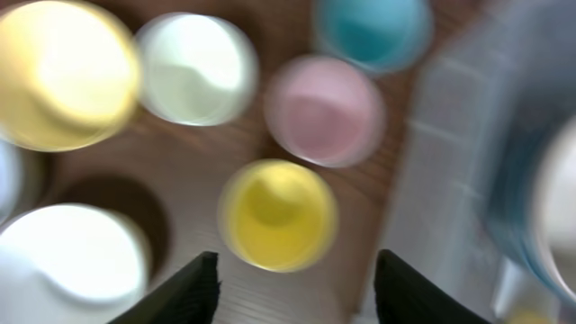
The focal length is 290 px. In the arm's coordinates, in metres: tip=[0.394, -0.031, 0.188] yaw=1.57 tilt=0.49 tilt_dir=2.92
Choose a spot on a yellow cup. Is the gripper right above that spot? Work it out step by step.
Yellow cup: at (279, 217)
Spot straight below the gripper: (267, 206)
Gap right in the picture ≈ 0.010 m
Gap up in the picture ≈ -0.009 m
Picture right, in the arm's axes = (cos(yaw), sin(yaw)) = (cos(1.57), sin(1.57)) = (0.001, 1.000)
Picture up, in the arm's axes = (-sin(yaw), cos(yaw)) = (-1.000, 0.001)
Move = gap right · picture right + gap up · picture up = 0.010 · (0.001, 1.000) + (-0.009) · (-1.000, 0.001) = (0.009, 0.010) m
New position = tip + move = (0.394, -0.031) + (0.009, 0.010) = (0.403, -0.021) m
Distance to move = √(0.009² + 0.010²) = 0.013 m
Lined up (within 0.02 m)? 0.013 < 0.02, so yes
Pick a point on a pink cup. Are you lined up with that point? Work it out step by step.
Pink cup: at (325, 104)
Spot straight below the gripper: (267, 206)
Gap right in the picture ≈ 0.042 m
Gap up in the picture ≈ 0.082 m
Picture right, in the arm's axes = (cos(yaw), sin(yaw)) = (cos(1.57), sin(1.57)) = (0.001, 1.000)
Picture up, in the arm's axes = (-sin(yaw), cos(yaw)) = (-1.000, 0.001)
Move = gap right · picture right + gap up · picture up = 0.042 · (0.001, 1.000) + 0.082 · (-1.000, 0.001) = (-0.082, 0.042) m
New position = tip + move = (0.394, -0.031) + (-0.082, 0.042) = (0.312, 0.011) m
Distance to move = √((-0.082)² + 0.042²) = 0.092 m
Lined up (within 0.02 m)? 0.092 ≥ 0.02, so no
